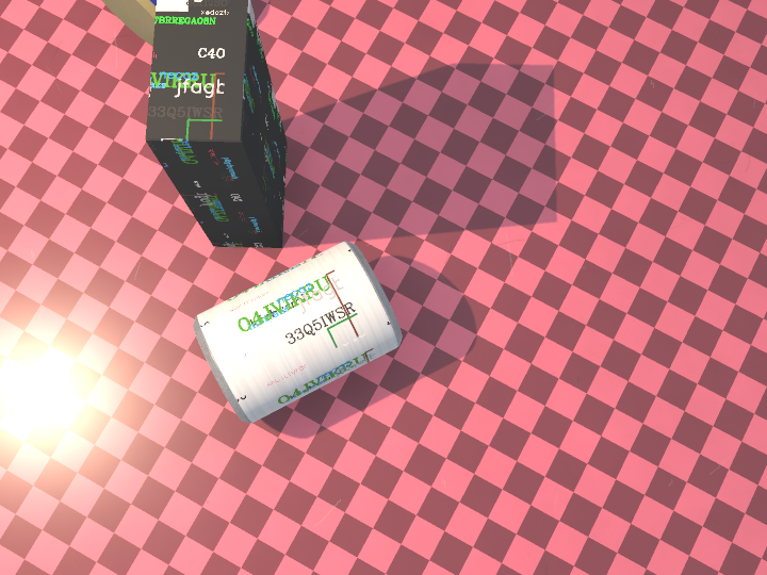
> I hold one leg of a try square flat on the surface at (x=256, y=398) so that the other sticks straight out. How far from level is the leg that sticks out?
38 deg
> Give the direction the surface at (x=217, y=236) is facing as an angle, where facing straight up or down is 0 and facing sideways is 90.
90 deg
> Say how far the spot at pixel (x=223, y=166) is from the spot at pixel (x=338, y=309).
115 millimetres
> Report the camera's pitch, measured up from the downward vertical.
13 deg
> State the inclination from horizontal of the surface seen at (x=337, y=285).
10 deg
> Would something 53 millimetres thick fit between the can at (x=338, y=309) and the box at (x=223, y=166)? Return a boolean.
false
